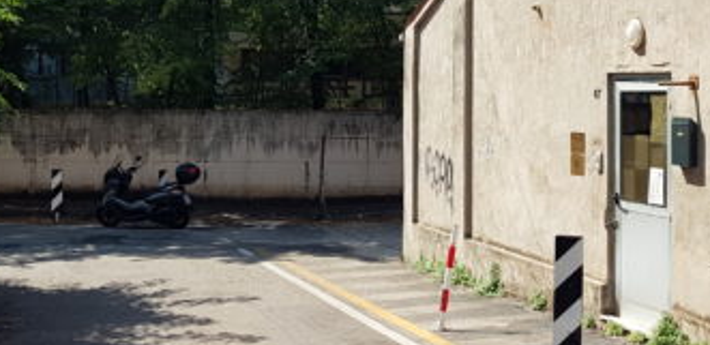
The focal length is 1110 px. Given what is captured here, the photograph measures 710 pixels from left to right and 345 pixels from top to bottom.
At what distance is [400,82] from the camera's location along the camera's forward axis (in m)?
25.8

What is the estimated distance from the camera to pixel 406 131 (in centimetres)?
1710

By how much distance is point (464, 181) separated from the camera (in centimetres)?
1437

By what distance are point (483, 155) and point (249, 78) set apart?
1283 centimetres

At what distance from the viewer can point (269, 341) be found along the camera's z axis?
10.6 metres

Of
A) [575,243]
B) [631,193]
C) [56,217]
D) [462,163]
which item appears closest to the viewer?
[575,243]

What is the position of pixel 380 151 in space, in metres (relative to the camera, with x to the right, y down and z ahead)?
(0.58, -0.48, 24.92)

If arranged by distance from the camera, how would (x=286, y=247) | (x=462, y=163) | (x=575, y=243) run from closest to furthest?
(x=575, y=243), (x=462, y=163), (x=286, y=247)

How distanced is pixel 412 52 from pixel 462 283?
4.30 metres

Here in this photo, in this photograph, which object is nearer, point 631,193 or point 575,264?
point 575,264

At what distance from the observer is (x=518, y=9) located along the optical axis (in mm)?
12830

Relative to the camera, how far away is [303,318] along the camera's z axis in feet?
38.9

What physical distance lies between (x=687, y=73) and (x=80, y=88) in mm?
18538

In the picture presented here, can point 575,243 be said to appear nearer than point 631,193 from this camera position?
Yes

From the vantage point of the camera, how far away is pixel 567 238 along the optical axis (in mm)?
8625

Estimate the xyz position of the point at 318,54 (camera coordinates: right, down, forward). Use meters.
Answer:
(-0.80, -2.62, 24.86)

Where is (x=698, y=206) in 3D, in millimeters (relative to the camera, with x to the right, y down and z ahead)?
(2884, 296, 9171)

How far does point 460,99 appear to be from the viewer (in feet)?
47.6

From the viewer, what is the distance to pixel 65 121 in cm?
2449

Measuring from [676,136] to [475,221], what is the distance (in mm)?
5279

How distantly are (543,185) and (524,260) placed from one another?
89 centimetres

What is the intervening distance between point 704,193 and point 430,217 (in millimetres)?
7066
